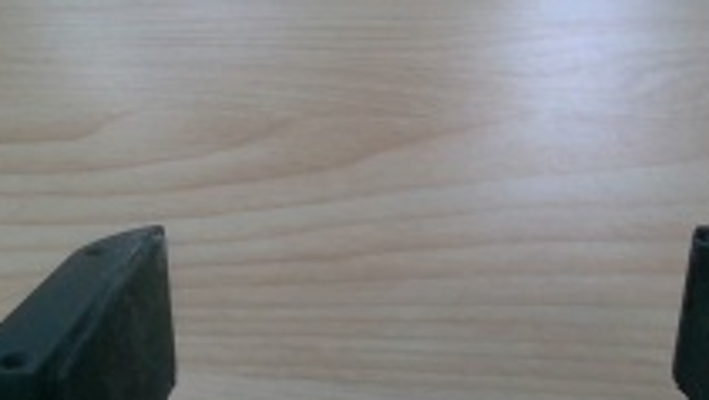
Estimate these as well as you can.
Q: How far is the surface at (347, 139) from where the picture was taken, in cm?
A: 20.1 centimeters, roughly.
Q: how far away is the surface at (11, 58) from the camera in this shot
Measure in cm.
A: 25.3 centimeters from the camera.
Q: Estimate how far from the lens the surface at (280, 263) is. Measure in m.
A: Around 0.170 meters.
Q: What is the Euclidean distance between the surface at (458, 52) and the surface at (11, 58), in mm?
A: Looks like 151 millimeters.
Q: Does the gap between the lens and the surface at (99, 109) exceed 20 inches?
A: No
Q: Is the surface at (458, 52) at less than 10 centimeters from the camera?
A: No
